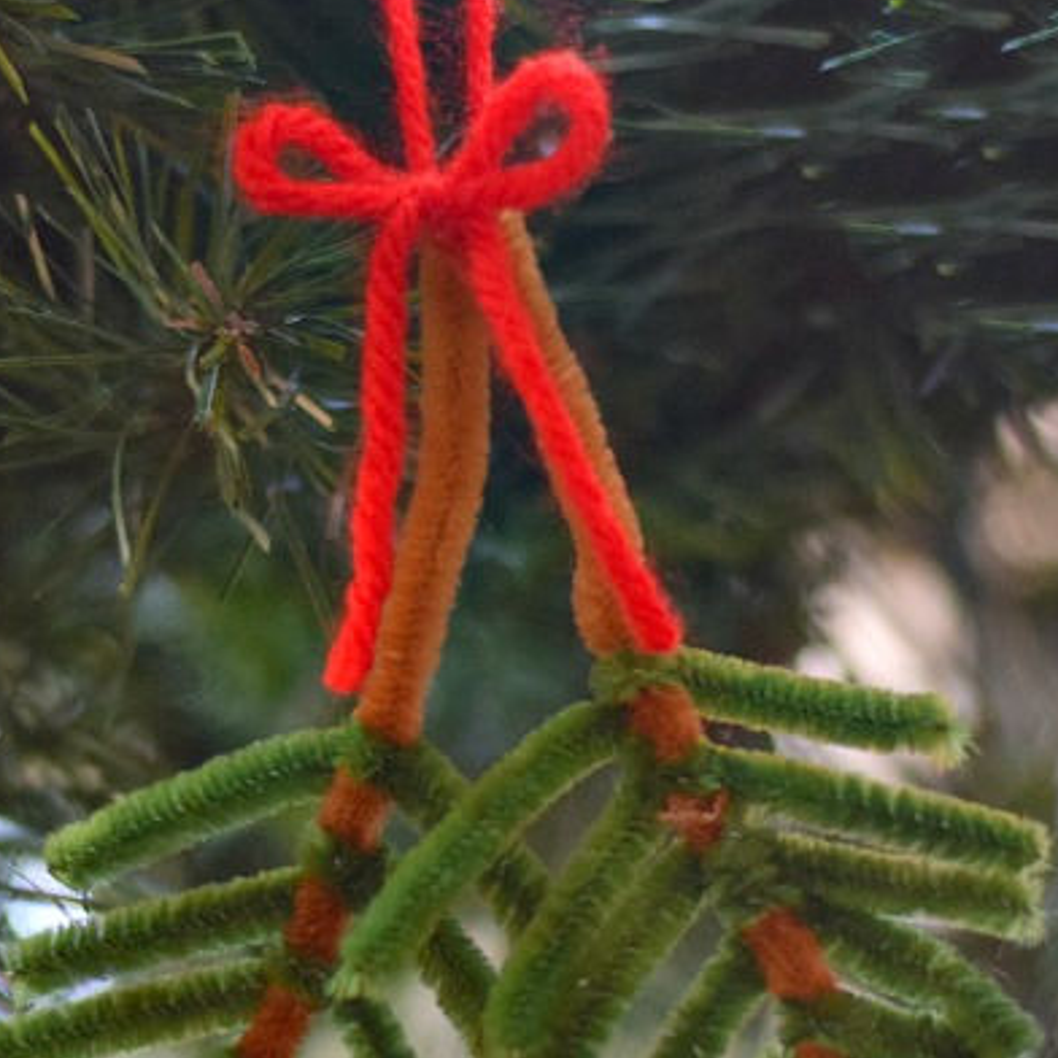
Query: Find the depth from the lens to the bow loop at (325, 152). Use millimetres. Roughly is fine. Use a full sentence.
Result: The bow loop at (325, 152) is at a depth of 305 millimeters.
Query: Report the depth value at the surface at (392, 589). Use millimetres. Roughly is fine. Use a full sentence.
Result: The distance between the lens and the surface at (392, 589) is 302 millimeters.
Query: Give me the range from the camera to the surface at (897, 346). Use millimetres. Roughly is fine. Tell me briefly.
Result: The scene depth at the surface at (897, 346) is 389 millimeters.
